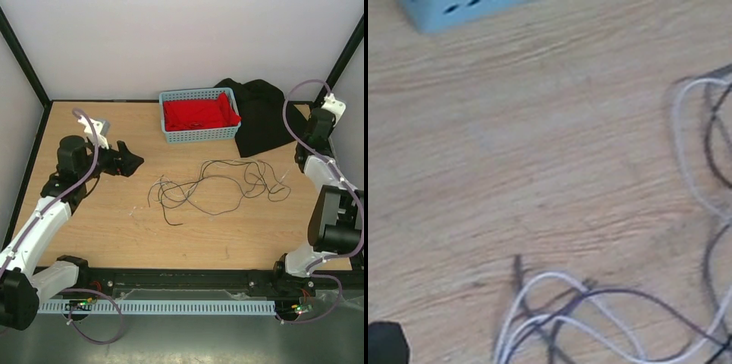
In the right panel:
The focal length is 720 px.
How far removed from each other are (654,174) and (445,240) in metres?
0.135

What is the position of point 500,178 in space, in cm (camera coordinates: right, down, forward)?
(-2.7, -0.1, 40.2)

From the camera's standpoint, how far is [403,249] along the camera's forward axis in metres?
0.367

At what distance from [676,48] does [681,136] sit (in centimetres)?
6.6

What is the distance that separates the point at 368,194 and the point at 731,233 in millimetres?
213

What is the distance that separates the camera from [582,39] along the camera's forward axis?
0.461m

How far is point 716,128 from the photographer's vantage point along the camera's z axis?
46.5cm

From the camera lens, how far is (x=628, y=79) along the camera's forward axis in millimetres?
459

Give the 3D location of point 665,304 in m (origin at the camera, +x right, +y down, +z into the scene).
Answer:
(0.065, 0.069, 0.398)

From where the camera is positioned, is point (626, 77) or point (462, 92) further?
point (626, 77)

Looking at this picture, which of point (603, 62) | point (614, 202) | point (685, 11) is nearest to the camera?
point (614, 202)

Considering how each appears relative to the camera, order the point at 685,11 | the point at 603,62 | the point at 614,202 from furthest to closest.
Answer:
1. the point at 685,11
2. the point at 603,62
3. the point at 614,202

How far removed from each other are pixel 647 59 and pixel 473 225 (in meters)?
0.169

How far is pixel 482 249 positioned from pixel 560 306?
5.1 cm

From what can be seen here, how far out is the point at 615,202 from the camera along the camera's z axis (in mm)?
418

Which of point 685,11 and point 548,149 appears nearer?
point 548,149

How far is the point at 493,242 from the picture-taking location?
0.384 metres

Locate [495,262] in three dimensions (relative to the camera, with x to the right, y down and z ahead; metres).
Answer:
(-0.029, 0.043, 0.379)

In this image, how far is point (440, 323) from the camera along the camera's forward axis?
1.170 feet

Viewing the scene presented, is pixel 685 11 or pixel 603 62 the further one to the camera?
pixel 685 11

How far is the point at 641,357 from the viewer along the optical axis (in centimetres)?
38.0

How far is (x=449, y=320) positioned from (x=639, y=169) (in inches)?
5.90

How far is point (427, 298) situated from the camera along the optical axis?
0.360 metres
